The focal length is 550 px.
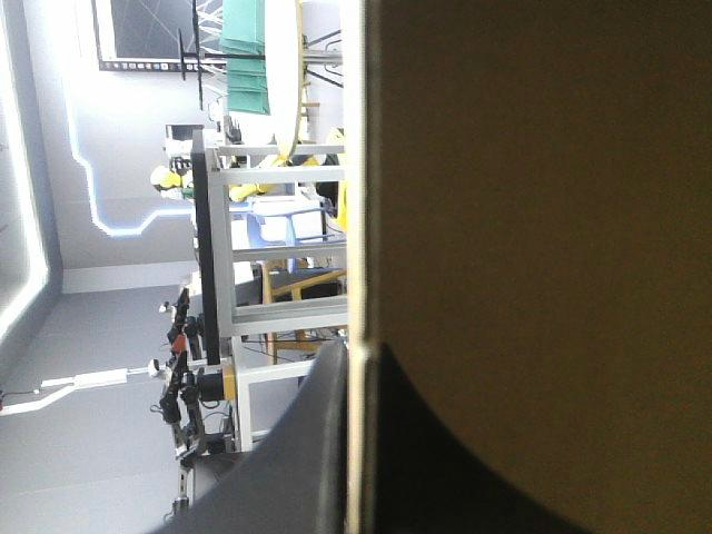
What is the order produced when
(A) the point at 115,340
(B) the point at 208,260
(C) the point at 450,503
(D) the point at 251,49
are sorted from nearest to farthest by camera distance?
(C) the point at 450,503, (B) the point at 208,260, (D) the point at 251,49, (A) the point at 115,340

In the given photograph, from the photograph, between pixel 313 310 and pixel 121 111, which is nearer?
pixel 313 310

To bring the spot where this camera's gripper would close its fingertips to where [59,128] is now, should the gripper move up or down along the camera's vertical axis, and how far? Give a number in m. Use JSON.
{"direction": "up", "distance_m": 1.045}

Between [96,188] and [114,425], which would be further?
[96,188]

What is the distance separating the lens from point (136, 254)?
5.53 metres

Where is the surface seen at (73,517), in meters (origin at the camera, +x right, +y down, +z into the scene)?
(-1.432, 1.438, 2.868)

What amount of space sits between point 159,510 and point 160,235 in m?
3.13

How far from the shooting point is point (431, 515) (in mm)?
61

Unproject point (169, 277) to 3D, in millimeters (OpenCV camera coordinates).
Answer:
(-1855, 386, 5630)

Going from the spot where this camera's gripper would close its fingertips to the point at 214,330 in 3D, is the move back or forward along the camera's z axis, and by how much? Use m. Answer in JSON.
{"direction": "forward", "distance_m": 1.816}

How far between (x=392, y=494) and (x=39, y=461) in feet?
12.59

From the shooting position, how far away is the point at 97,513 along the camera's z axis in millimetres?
2892

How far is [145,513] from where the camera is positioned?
290.2 cm

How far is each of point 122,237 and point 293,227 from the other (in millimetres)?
1830

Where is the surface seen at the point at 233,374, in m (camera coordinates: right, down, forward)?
(-0.428, 0.487, 1.991)

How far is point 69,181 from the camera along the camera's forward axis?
5.20m

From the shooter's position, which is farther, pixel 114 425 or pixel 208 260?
pixel 114 425

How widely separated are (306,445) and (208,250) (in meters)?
1.84

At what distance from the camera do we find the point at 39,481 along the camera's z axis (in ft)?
10.10

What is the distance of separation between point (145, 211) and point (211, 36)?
6.594ft

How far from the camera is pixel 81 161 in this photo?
5.17 metres

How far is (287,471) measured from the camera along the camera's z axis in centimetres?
7.1

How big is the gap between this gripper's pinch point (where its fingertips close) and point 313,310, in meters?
2.33

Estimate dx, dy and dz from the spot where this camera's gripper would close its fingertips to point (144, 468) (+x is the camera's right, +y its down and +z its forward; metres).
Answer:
(-1.189, 1.282, 3.060)

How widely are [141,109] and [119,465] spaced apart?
128.41 inches

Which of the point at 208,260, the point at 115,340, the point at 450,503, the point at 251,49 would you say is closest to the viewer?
the point at 450,503

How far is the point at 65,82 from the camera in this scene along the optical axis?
4.96m
